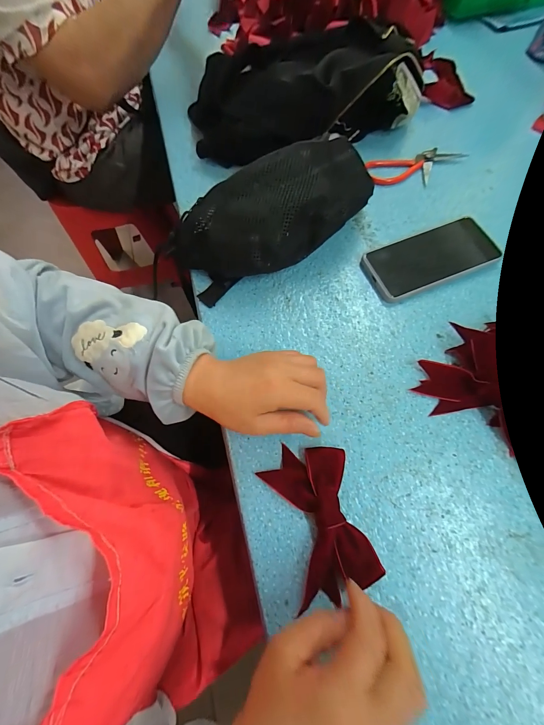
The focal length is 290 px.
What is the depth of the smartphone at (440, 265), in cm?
37.5
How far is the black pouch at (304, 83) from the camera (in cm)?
44.3
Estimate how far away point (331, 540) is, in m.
0.261
